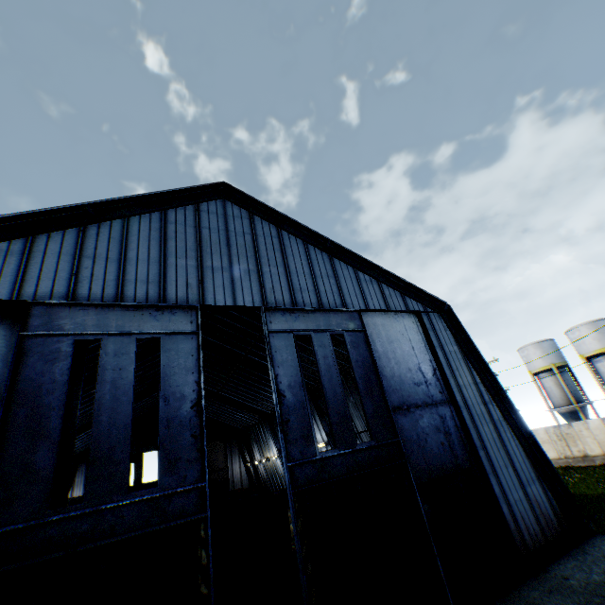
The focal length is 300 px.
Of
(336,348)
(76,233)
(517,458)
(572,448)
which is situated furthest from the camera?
(572,448)

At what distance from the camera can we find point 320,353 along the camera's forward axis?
462 inches

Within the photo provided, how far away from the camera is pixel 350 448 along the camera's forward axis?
33.8ft

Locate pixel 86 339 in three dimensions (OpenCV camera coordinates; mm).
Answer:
(-6237, 1078, 8734)

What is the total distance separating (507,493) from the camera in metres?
12.3

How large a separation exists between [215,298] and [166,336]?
88.7 inches

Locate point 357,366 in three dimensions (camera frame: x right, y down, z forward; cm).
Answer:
(222, 256, 1214)

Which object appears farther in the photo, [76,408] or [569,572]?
[569,572]

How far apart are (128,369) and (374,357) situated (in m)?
8.96

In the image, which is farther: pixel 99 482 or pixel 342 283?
pixel 342 283

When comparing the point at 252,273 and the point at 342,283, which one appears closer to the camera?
the point at 252,273

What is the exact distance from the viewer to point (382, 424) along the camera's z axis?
11.3m

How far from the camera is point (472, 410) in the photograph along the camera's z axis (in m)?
13.7

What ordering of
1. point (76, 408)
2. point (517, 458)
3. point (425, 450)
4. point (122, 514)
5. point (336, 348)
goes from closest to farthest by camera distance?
1. point (122, 514)
2. point (76, 408)
3. point (425, 450)
4. point (517, 458)
5. point (336, 348)

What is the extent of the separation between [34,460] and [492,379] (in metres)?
17.6

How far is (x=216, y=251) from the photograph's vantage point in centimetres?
1225

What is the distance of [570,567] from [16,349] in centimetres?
1882

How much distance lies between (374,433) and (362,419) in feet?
45.5

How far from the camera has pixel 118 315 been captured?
9.38 m

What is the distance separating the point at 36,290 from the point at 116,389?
3901 mm

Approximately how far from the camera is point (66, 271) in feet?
31.2

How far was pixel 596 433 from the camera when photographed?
27.3 meters

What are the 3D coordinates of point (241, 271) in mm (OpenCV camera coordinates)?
(-2475, -1247, 12281)
